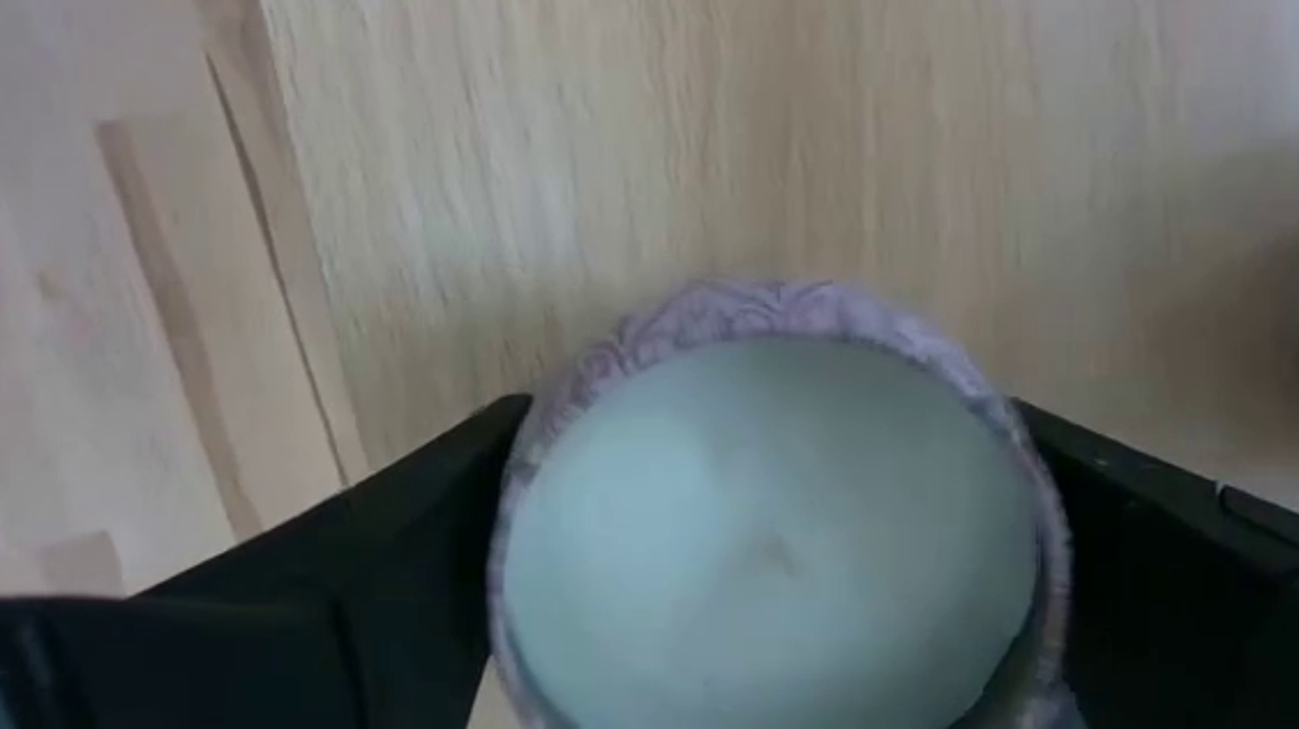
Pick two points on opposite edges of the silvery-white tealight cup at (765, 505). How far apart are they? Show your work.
Actual size ≈ 5.9 cm
Edge pixels: (499, 505), (1060, 505)
Apparent size = 1060 − 499 = 561 px
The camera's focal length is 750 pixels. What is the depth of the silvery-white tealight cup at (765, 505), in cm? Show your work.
Distance from the camera = focal length × actual size ÷ apparent size = 750 × 5.9 ÷ 561 = 7.9 cm
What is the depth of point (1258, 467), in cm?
11.3
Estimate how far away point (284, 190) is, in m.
0.25
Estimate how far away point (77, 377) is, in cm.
25.8
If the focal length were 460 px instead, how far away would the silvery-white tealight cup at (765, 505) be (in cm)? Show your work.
Distance from the camera = focal length × actual size ÷ apparent size = 460 × 5.9 ÷ 561 = 4.8 cm
